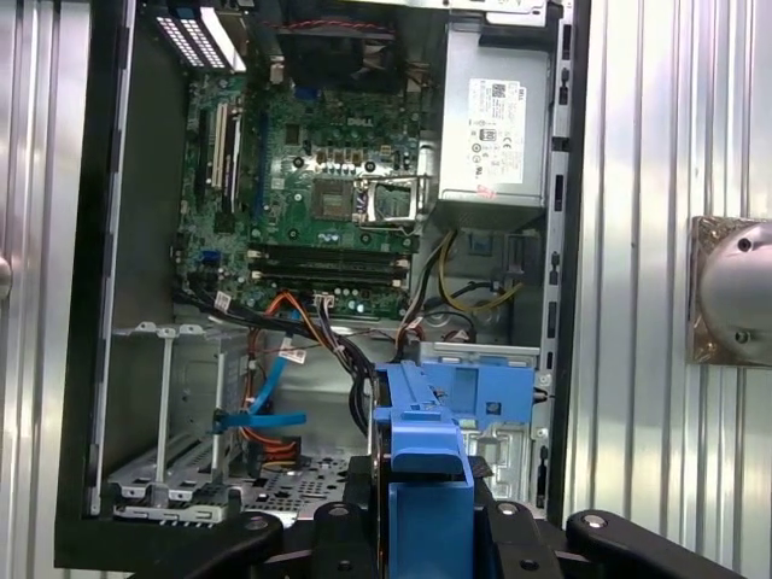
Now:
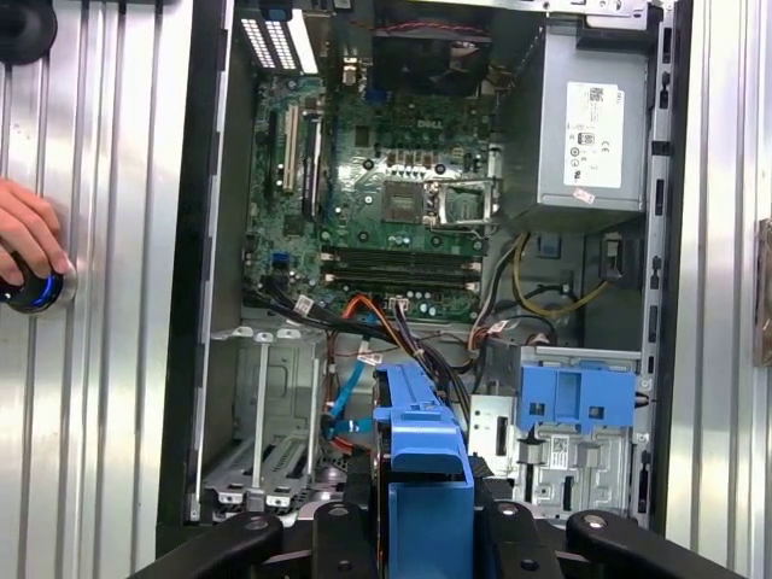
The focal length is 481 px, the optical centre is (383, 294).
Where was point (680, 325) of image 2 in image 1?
[614, 322]
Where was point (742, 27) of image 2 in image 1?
[674, 26]
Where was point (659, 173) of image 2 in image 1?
[558, 168]
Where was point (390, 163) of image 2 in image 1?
[319, 161]
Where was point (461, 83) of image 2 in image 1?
[385, 81]
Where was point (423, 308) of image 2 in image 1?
[352, 305]
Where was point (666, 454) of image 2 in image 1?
[563, 449]
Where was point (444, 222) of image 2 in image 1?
[373, 219]
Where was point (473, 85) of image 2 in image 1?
[397, 82]
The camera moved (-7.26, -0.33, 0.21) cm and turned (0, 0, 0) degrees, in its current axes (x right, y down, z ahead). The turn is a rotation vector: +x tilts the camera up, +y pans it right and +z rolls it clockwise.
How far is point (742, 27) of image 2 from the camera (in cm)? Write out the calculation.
Match in image 1: (674, 26)
Lens distortion: small
Without the rotation = (674, 26) rotated by (0, 0, 0) degrees = (674, 26)
Shift in x = 674 - 742 = -68 px
Pixels from centre = 674 - 383 = 291 px
Depth = (focal length · move right - pixels from centre · move ahead) / shift = (481 · (-7.26) - 291 · 0.21) / (-68) = (-3492.06 - 61.11) / (-68) = -3553.17 / (-68) = 52.3 cm
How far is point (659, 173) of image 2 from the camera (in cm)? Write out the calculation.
Match in image 1: (558, 168)
Lens distortion: small
Without the rotation = (558, 168) rotated by (0, 0, 0) degrees = (558, 168)
Shift in x = 558 - 659 = -101 px
Pixels from centre = 558 - 383 = 175 px
Depth = (focal length · move right - pixels from centre · move ahead) / shift = (481 · (-7.26) - 175 · 0.21) / (-101) = (-3492.06 - 36.75) / (-101) = -3528.81 / (-101) = 34.9 cm
